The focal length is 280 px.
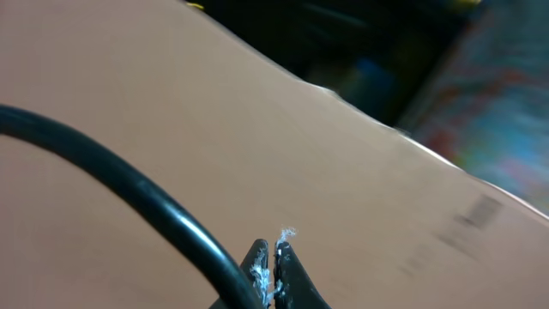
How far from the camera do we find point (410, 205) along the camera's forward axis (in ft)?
1.58

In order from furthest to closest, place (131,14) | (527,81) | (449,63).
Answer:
(449,63), (527,81), (131,14)

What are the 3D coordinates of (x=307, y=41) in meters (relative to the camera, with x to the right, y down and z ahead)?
(0.278, -0.985, 2.409)

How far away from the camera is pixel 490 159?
1827 millimetres

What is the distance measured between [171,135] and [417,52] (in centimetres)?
275.0

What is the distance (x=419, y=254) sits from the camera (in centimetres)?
49.6

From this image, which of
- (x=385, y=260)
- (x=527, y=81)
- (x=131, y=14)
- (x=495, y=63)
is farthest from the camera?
(x=495, y=63)

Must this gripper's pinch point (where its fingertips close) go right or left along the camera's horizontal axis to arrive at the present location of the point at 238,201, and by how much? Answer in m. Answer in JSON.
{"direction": "left", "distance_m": 0.058}

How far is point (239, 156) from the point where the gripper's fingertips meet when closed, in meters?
0.35

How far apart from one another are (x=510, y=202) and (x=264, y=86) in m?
0.48

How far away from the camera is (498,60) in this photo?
6.711 feet

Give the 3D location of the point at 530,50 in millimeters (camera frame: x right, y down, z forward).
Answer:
(1753, -722, 1897)

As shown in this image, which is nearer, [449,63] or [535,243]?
[535,243]

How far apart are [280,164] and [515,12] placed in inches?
104.40

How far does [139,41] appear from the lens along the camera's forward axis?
1.324ft

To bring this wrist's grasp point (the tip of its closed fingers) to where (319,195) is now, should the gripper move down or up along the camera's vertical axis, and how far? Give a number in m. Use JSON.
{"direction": "down", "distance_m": 0.032}

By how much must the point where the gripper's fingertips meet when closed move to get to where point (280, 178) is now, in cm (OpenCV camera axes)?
(1.0, 0.3, 35.6)

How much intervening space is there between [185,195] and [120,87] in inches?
7.36

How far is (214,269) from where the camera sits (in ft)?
0.18

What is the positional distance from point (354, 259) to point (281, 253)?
454 millimetres

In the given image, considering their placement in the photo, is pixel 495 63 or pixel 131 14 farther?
pixel 495 63

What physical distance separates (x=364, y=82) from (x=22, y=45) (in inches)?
99.02

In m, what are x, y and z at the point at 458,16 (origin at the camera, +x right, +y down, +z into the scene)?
(1.618, -1.225, 2.436)

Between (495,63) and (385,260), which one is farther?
(495,63)

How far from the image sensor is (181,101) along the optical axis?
1.376ft

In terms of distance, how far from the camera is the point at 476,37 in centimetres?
227.1

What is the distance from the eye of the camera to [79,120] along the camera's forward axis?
1.326ft
